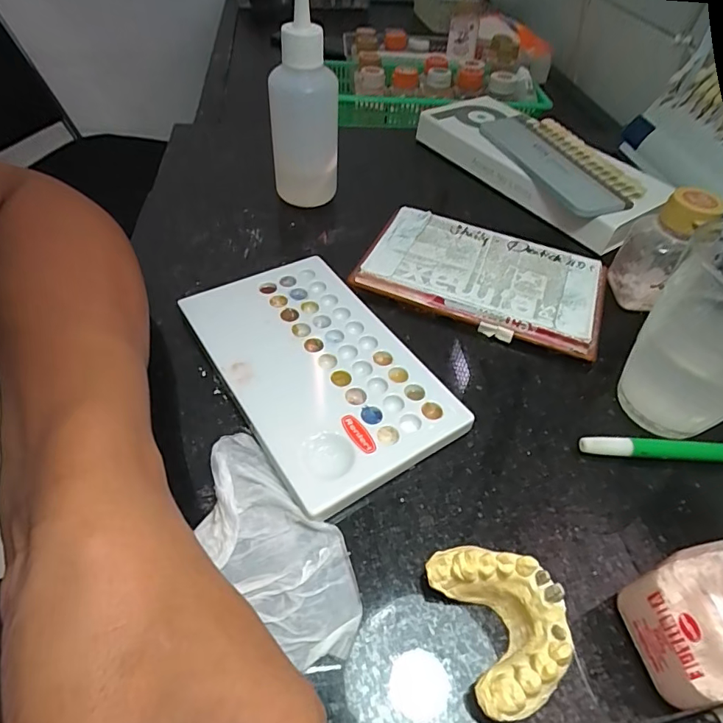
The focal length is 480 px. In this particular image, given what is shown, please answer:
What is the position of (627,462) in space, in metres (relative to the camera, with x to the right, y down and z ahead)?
(0.129, 0.049, 0.233)

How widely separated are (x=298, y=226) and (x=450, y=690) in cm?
30.1

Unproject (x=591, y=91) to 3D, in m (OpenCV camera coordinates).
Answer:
(0.378, -0.443, 0.788)

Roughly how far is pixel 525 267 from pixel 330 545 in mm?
214

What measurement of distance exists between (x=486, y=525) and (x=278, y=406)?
0.11 metres

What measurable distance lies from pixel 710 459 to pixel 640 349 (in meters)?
0.06

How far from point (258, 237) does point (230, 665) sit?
0.28m

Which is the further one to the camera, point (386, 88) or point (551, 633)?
point (386, 88)

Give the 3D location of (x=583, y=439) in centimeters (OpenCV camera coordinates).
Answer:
(10.9, 3.8, 23.5)

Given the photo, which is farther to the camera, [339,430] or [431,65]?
[431,65]

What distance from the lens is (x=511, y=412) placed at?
25.2 centimetres

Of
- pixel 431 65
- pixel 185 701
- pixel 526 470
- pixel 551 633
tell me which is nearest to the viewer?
pixel 185 701

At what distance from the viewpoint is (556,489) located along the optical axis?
0.22 metres

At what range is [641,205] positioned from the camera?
0.34 metres

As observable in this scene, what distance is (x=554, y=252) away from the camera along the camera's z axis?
1.071 ft

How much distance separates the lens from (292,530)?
0.666 ft

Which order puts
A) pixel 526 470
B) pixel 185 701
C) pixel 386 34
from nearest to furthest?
1. pixel 185 701
2. pixel 526 470
3. pixel 386 34

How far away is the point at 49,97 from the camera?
116.7cm

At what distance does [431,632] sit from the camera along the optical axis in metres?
0.18

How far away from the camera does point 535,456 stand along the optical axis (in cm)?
23.6

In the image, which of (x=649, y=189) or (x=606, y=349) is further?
(x=649, y=189)

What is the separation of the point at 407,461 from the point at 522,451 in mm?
61

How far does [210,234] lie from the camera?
0.34 meters
